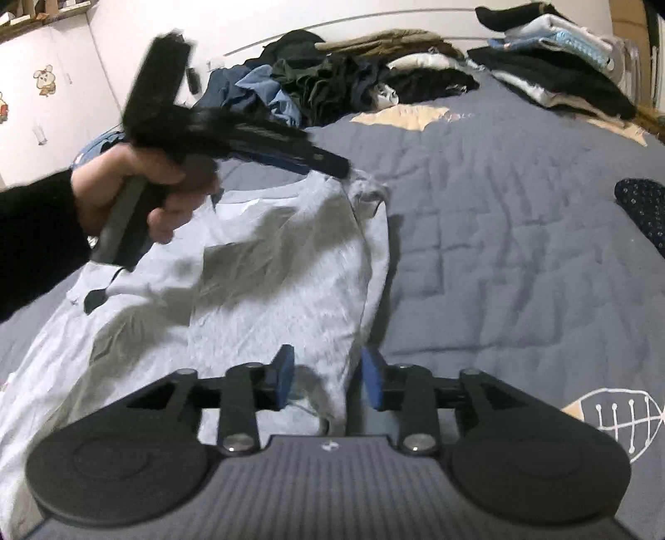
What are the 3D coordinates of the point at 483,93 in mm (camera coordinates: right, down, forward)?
(414, -499, 648)

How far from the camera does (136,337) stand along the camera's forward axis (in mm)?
253

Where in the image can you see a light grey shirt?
(269, 270)

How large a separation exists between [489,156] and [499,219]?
16.0cm

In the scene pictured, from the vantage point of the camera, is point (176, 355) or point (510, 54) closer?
point (176, 355)

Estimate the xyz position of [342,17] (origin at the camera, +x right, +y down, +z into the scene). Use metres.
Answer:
(0.065, -1.284, 1.113)

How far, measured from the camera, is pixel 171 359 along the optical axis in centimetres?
22.2

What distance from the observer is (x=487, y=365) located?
0.172 m

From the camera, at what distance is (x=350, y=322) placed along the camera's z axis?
17.7 centimetres

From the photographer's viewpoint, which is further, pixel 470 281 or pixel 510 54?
pixel 510 54

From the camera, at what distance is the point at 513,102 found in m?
0.568

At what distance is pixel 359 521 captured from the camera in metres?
0.037

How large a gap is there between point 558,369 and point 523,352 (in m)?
0.028

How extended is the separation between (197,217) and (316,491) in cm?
43.4

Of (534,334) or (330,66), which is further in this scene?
(330,66)

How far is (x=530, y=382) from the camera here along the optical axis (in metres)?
0.153

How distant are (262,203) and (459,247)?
24.6 centimetres

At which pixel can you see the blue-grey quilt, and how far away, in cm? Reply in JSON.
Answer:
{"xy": [520, 249], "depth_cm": 23.3}

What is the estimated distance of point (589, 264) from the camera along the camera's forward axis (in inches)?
7.64
